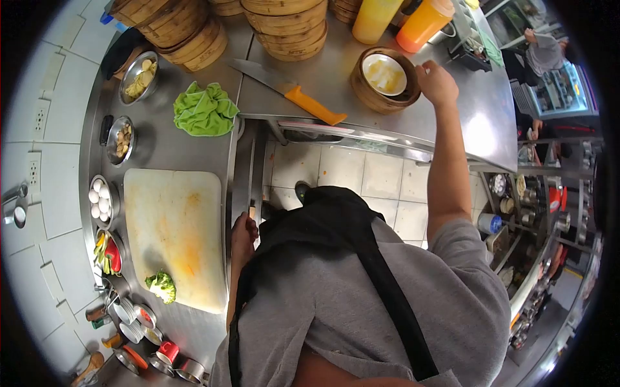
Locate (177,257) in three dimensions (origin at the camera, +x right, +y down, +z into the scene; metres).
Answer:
(-0.340, 0.173, 0.426)

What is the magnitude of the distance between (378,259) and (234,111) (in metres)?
0.42

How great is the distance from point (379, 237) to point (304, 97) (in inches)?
12.98

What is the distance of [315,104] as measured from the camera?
40.8 centimetres

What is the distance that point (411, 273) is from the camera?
0.595 ft

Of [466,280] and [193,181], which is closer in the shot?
[466,280]

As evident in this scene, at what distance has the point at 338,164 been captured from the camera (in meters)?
1.31

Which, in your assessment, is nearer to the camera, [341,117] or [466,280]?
[466,280]

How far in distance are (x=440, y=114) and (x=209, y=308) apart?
737 millimetres

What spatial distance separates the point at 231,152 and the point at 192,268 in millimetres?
317

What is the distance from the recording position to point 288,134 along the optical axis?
1047mm

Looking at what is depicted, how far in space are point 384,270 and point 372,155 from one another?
1.21m

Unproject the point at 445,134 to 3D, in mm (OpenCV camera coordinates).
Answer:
(260, -109, 294)

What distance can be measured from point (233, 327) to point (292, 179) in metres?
1.11

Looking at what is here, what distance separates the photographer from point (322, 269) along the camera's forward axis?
0.22 m

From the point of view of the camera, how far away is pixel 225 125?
0.42m

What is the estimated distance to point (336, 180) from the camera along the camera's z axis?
1.32m

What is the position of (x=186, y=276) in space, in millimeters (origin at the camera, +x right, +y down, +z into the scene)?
(-322, 228, 432)

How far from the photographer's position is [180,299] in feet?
1.45

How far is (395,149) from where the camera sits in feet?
3.69
